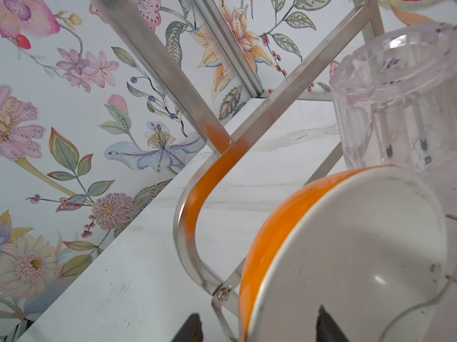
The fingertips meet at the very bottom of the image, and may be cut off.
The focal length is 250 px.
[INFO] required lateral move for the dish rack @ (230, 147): Left
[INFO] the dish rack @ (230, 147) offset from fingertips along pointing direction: 3.6 in
